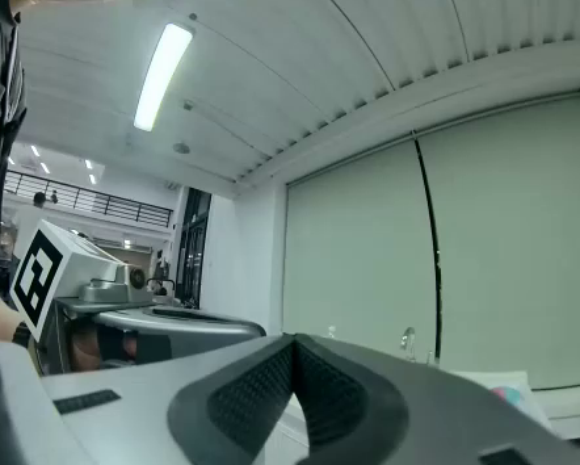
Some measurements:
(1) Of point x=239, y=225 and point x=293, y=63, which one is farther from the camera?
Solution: point x=239, y=225
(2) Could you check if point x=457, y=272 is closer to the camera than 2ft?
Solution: no
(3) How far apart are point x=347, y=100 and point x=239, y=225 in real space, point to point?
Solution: 8.1ft
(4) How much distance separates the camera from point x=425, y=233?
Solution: 4.8ft
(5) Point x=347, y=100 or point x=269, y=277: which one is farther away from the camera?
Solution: point x=269, y=277
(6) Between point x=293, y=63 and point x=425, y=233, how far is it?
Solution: 6.0ft
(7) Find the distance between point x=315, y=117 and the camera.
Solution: 6.7ft
